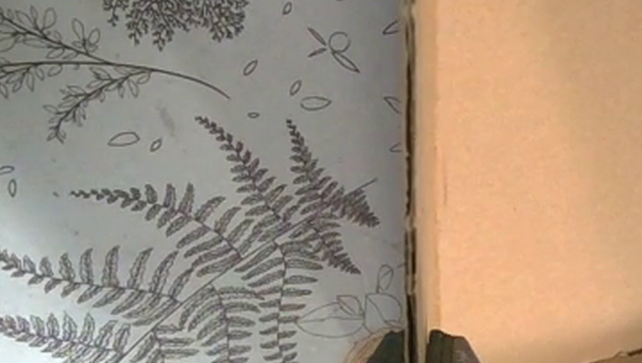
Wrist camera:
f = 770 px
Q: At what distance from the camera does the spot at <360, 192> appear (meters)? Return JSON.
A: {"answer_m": 0.269}
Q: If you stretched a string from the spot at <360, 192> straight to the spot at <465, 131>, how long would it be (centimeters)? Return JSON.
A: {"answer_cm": 4.3}
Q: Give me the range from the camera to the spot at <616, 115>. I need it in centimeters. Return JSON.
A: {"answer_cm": 28.0}
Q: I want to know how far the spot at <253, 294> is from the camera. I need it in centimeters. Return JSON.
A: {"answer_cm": 26.9}
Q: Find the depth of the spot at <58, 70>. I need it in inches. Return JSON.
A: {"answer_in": 9.3}
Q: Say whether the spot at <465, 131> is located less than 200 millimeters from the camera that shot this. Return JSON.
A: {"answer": false}
